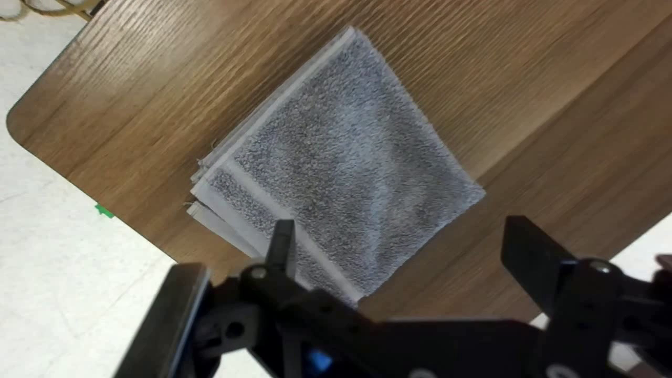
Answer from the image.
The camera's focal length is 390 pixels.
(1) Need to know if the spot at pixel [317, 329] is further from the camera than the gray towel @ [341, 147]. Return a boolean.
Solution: False
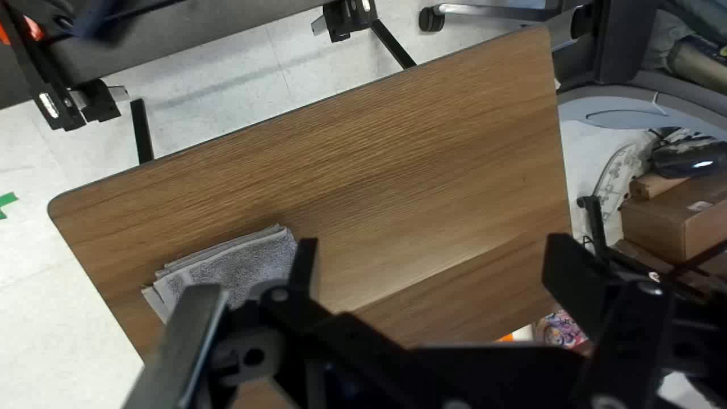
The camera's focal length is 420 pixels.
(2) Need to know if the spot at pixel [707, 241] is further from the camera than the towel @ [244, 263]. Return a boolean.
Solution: True
